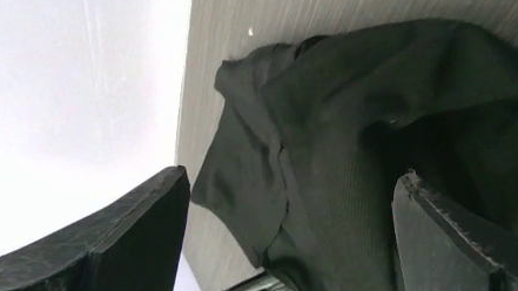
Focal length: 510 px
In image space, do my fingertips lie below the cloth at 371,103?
yes

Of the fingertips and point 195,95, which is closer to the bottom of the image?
the fingertips

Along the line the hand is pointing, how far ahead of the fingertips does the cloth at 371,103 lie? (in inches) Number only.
1.8

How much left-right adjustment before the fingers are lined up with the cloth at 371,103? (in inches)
right: 1.2

